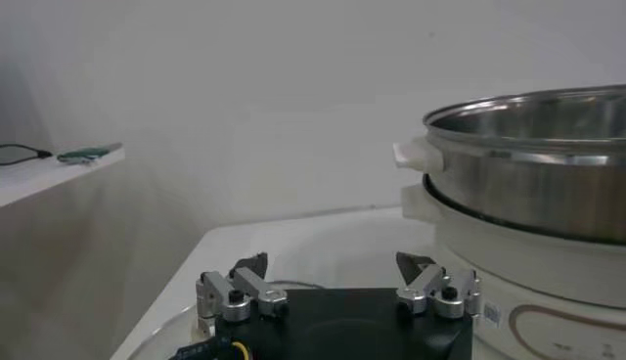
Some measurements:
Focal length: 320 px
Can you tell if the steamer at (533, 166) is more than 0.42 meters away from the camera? no
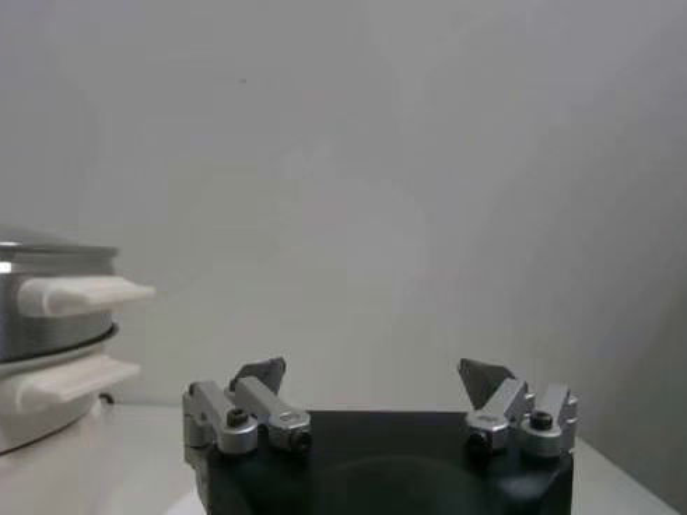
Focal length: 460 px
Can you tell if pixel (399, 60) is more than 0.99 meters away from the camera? no
